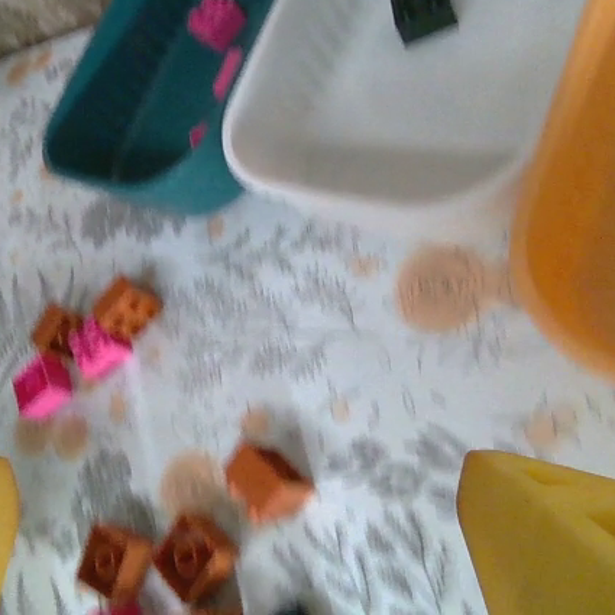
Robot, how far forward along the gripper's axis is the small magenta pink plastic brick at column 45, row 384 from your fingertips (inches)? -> 9.7 in
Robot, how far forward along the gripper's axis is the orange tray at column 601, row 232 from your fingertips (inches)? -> 6.1 in
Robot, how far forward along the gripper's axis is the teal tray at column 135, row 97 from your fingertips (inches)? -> 15.7 in
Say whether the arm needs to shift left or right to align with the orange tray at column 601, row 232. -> Right
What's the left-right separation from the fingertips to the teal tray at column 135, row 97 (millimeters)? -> Left by 75 mm
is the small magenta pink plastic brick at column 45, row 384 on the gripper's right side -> No
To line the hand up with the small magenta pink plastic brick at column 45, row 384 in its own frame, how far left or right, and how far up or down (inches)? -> Left by 5.0 in / down by 6.4 in
